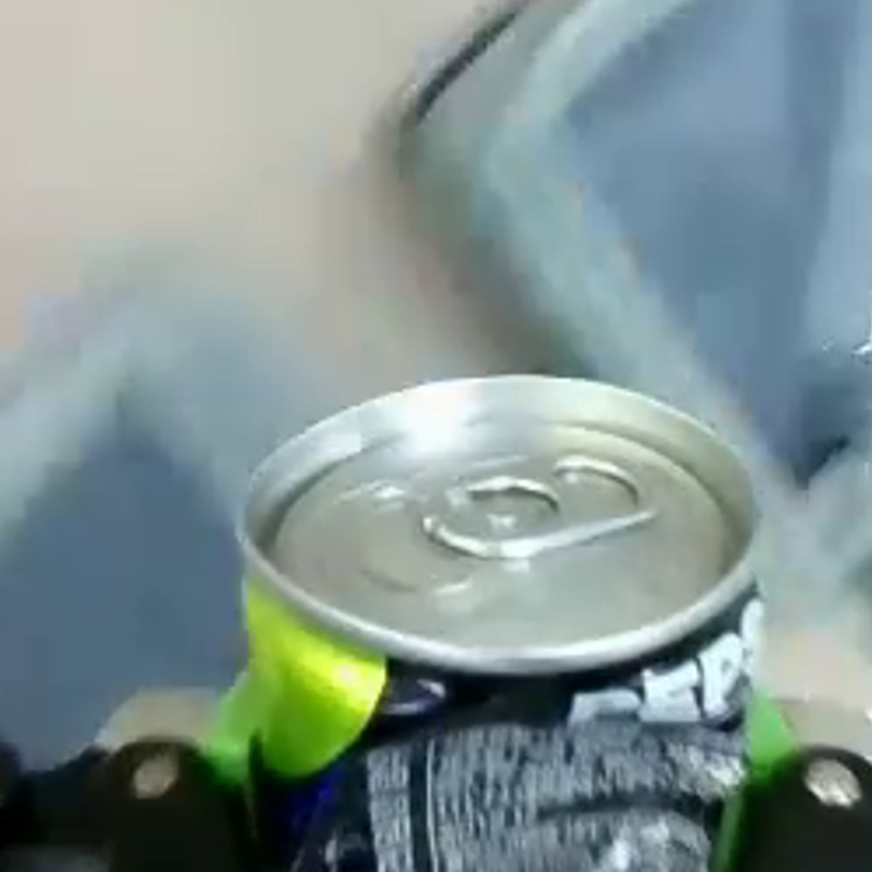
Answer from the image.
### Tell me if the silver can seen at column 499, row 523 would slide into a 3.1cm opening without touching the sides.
Nope.

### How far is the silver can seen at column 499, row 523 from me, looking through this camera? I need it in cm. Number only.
12.3

